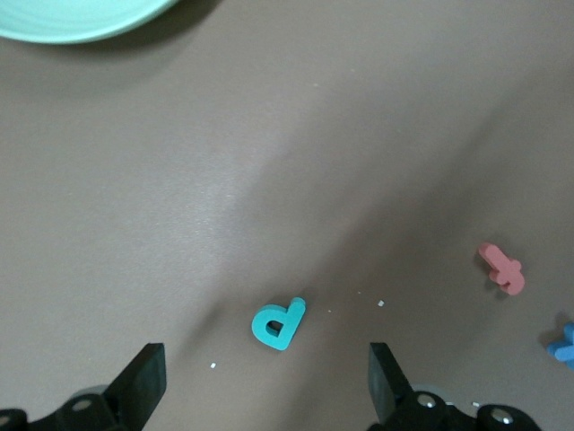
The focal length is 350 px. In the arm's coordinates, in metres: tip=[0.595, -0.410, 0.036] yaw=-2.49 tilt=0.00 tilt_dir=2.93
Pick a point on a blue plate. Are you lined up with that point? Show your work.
Blue plate: pixel (45, 21)
Where the gripper would land: (271, 320)
Offset right in the picture ≈ -0.118 m
Offset up in the picture ≈ 0.168 m
Picture right, in the arm's axes = (cos(yaw), sin(yaw)) = (cos(-2.49), sin(-2.49)) = (-0.795, -0.606)
Picture up, in the arm's axes = (-sin(yaw), cos(yaw)) = (0.606, -0.795)
Move = offset right · picture right + offset up · picture up = -0.118 · (-0.795, -0.606) + 0.168 · (0.606, -0.795) = (0.196, -0.062) m
New position = tip + move = (0.595, -0.410) + (0.196, -0.062) = (0.791, -0.472) m
Length of the move = √(0.196² + (-0.062)²) = 0.206 m
Lined up (within 0.02 m)? 0.206 ≥ 0.02, so no
